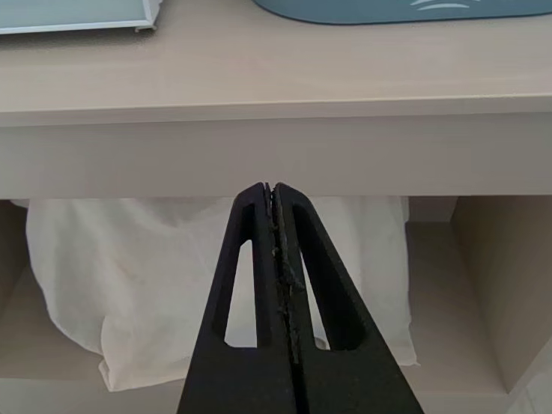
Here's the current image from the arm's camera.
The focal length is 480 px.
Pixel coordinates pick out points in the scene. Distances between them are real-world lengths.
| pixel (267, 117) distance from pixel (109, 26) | 18 cm |
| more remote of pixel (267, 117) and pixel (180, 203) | Pixel (180, 203) |
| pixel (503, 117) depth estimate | 38 cm |
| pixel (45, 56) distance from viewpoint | 43 cm |
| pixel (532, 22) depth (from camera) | 45 cm |
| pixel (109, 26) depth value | 43 cm |
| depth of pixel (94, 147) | 40 cm |
